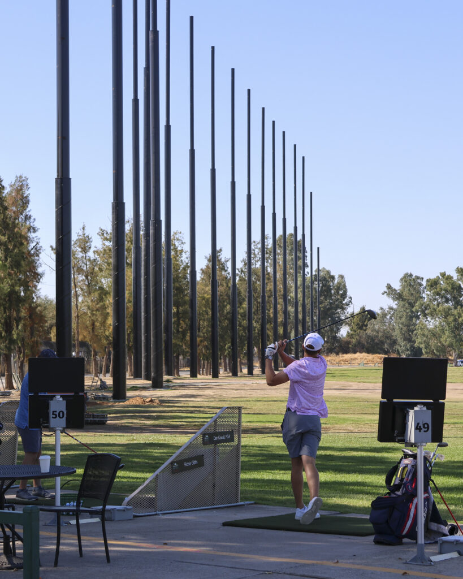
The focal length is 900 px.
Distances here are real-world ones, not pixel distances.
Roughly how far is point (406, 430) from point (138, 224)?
48.3m

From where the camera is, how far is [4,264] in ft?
159

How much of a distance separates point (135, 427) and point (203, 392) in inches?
809

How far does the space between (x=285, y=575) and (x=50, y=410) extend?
3.69 m

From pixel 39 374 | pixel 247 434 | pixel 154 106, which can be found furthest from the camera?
pixel 154 106

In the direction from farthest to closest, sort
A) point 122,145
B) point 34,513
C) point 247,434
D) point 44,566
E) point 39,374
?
point 122,145
point 247,434
point 39,374
point 44,566
point 34,513

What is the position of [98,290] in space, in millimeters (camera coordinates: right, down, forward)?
(-11592, 123, 78312)

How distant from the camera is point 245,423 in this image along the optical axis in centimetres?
2670

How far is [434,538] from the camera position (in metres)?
8.44

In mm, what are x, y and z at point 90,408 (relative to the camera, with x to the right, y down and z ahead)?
(-5400, 4547, 34438)

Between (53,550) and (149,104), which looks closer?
(53,550)

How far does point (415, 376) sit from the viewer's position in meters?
8.10

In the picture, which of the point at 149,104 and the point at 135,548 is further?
the point at 149,104

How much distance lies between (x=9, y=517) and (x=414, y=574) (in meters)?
3.13

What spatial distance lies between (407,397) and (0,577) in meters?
3.78

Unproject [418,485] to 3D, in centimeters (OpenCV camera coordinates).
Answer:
(161, 169, 777)

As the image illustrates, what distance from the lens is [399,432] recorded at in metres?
8.05

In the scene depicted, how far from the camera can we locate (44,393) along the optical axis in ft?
32.3

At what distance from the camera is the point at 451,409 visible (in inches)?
1346

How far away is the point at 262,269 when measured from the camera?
7681 cm

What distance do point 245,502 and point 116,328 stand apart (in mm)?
24842

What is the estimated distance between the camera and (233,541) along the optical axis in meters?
8.62

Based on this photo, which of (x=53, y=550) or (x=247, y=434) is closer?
(x=53, y=550)
